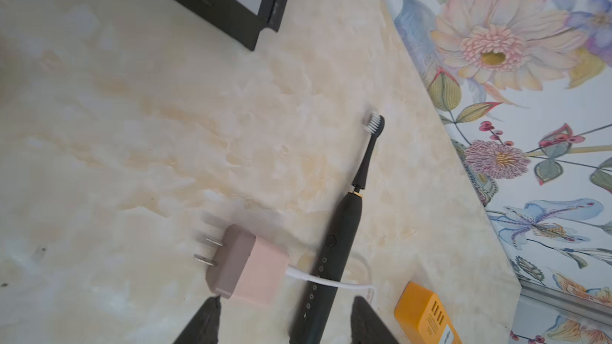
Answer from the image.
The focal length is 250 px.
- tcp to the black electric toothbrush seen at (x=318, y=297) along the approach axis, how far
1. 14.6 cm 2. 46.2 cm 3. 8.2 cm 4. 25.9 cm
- 3
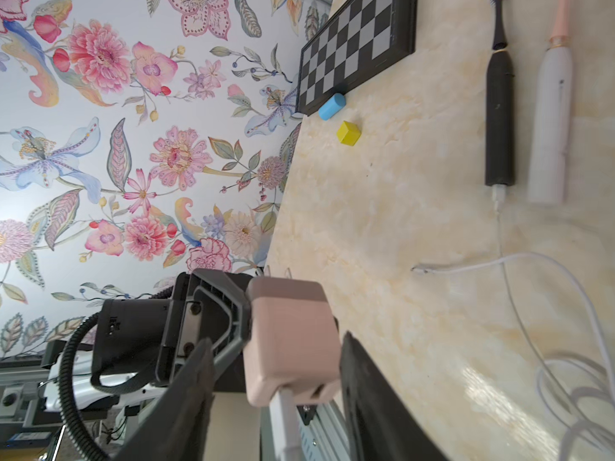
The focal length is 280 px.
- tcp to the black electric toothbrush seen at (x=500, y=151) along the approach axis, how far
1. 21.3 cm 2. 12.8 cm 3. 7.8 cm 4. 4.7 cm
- 1
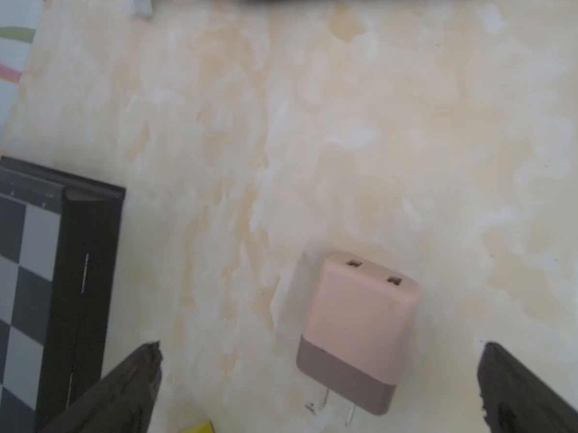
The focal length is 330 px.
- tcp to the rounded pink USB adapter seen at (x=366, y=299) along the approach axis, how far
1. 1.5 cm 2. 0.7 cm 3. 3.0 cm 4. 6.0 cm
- 3
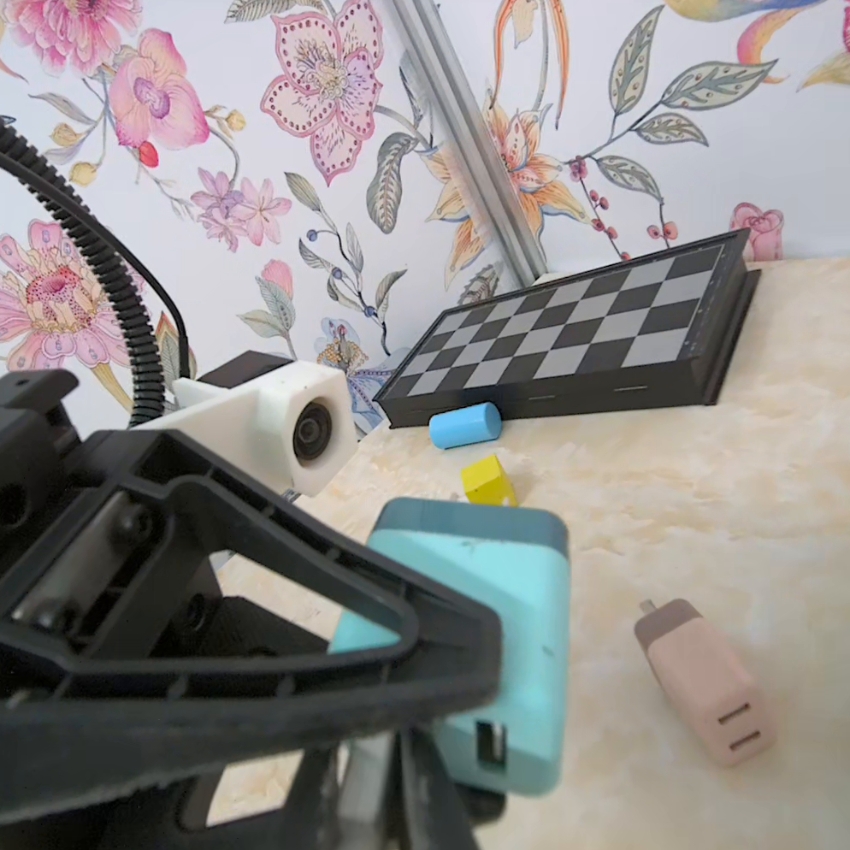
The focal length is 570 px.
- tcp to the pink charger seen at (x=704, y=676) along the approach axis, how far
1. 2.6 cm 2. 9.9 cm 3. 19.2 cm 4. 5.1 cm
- 2
